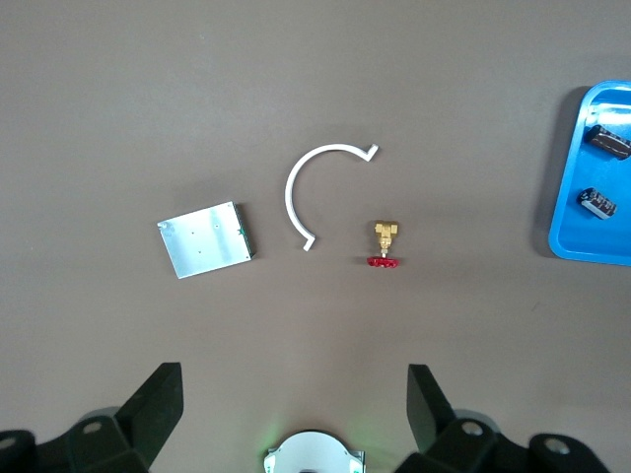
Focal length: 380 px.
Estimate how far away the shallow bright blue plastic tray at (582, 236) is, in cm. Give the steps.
Actual size ≈ 25.4 cm
Edges: (590, 90), (590, 261)
Size in the image = 261 - 90 = 171 px
Depth = focal length * actual size / size in the image = 380 * 25.4 / 171 = 56.4 cm
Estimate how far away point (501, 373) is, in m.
0.679
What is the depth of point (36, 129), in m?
0.624
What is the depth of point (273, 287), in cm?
66.4
